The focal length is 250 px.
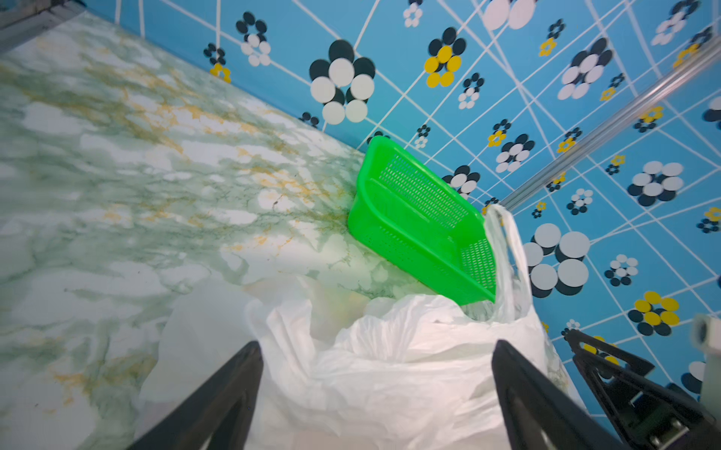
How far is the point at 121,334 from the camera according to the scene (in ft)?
0.715

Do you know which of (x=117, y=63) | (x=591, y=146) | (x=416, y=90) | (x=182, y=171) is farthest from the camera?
(x=591, y=146)

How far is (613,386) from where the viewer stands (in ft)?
0.800

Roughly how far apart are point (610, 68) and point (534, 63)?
223 millimetres

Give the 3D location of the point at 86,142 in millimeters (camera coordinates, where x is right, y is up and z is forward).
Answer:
(-329, 70, 287)

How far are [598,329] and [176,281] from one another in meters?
0.925

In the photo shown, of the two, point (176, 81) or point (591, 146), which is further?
point (591, 146)

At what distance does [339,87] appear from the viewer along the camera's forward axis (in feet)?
1.902

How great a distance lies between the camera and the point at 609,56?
629 mm

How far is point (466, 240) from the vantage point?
649mm

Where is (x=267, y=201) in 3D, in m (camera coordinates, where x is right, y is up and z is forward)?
(-0.169, 0.011, 0.391)

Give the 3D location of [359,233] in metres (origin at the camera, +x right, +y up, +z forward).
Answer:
(-0.029, -0.039, 0.442)

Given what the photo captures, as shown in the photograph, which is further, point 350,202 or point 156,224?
point 350,202

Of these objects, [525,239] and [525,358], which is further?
[525,239]

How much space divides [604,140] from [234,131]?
1.007m

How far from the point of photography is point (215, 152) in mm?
387

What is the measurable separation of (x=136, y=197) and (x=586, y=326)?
0.989 metres

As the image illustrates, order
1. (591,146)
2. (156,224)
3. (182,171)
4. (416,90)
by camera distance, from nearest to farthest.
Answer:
(156,224)
(182,171)
(416,90)
(591,146)

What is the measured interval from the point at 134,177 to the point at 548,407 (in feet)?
1.343

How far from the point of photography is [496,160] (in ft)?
2.675

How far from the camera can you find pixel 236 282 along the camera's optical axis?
0.297 metres

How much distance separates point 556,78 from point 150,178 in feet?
2.808

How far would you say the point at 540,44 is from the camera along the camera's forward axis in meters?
0.585
